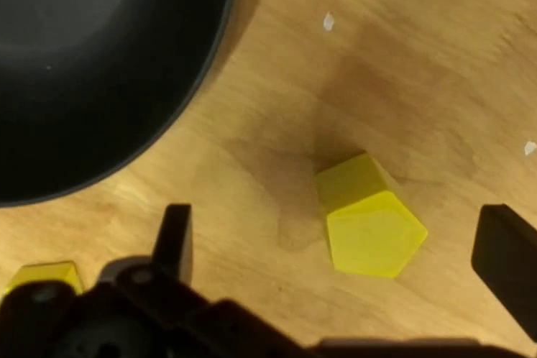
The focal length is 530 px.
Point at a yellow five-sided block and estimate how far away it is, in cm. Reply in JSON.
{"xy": [375, 235], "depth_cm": 20.1}
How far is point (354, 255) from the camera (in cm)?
20.5
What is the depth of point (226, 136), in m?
0.231
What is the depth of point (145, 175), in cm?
23.9
